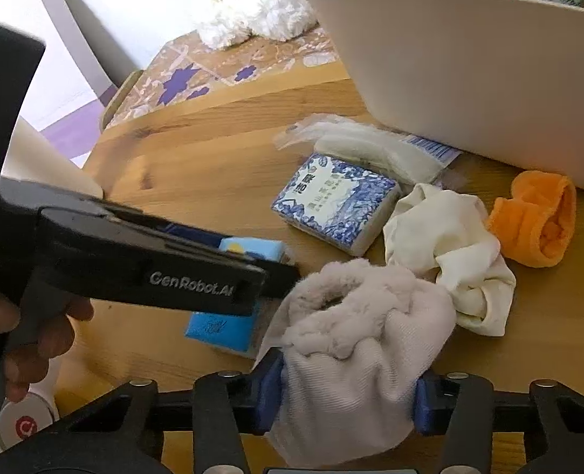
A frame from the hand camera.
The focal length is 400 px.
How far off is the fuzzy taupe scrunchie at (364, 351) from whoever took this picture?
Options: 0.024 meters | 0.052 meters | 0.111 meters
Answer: 0.111 meters
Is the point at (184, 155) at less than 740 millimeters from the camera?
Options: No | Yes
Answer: Yes
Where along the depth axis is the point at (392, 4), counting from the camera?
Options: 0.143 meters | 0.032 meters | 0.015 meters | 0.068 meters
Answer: 0.143 meters
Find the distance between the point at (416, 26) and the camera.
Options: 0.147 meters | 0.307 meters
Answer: 0.147 meters
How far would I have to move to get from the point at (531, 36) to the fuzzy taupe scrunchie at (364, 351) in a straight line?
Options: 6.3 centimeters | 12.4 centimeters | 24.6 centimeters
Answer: 12.4 centimeters
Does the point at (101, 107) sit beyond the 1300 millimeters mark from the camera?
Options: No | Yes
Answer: No
